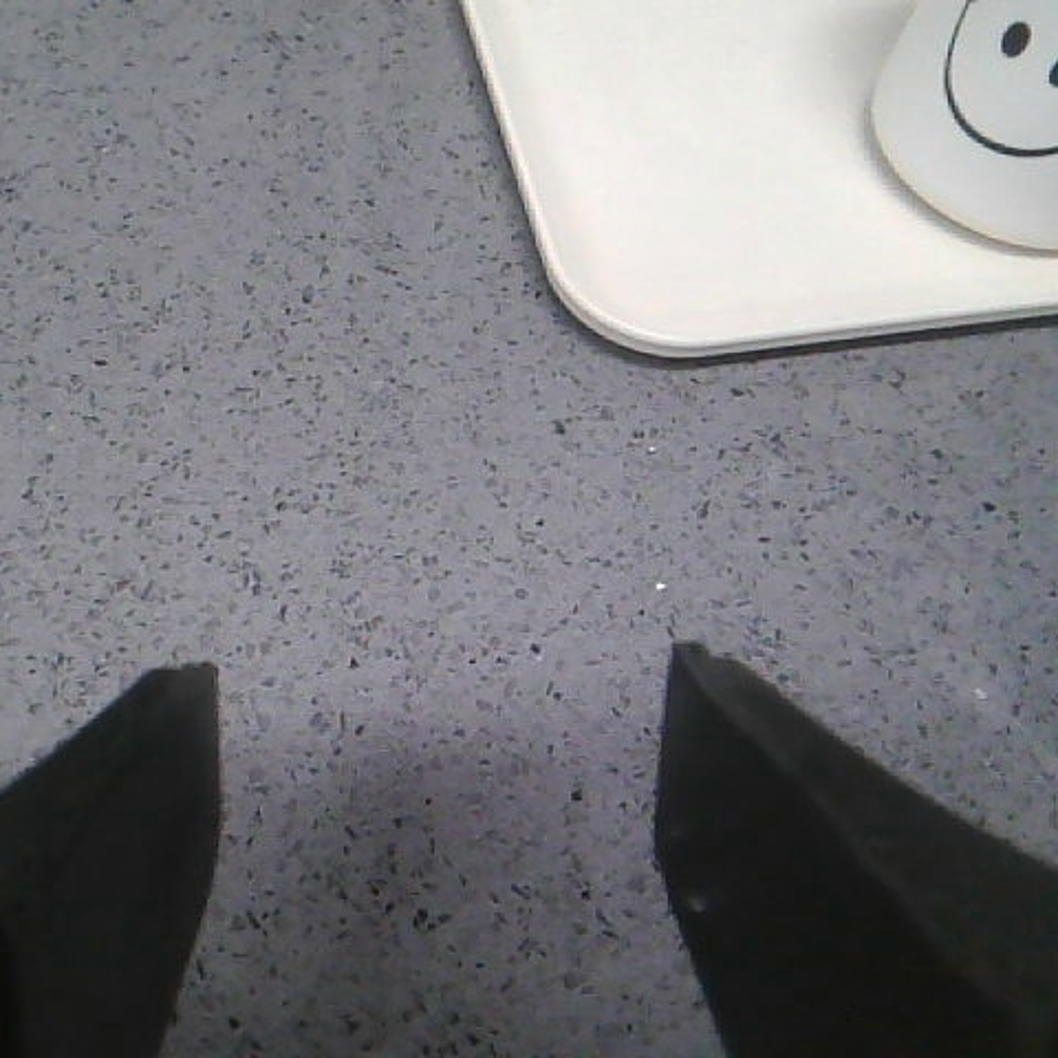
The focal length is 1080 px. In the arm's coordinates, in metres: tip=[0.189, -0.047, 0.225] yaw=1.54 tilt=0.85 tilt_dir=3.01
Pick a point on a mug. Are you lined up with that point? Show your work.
Mug: pixel (1026, 122)
Where the gripper would land if it went straight down: (351, 916)
Error right in the image ≈ 0.158 m
Error up in the image ≈ 0.192 m
Image right, in the arm's axes = (cos(yaw), sin(yaw)) = (cos(1.54), sin(1.54)) = (0.031, 1.000)
Image up, in the arm's axes = (-sin(yaw), cos(yaw)) = (-1.000, 0.031)
Move = error right × image right + error up × image up = 0.158 × (0.031, 1.000) + 0.192 × (-1.000, 0.031) = (-0.187, 0.164) m
New position = tip + move = (0.189, -0.047) + (-0.187, 0.164) = (0.002, 0.117) m
Distance to move = √((-0.187)² + 0.164²) = 0.249 m
Lined up (within 0.02 m)? 0.249 ≥ 0.02, so no
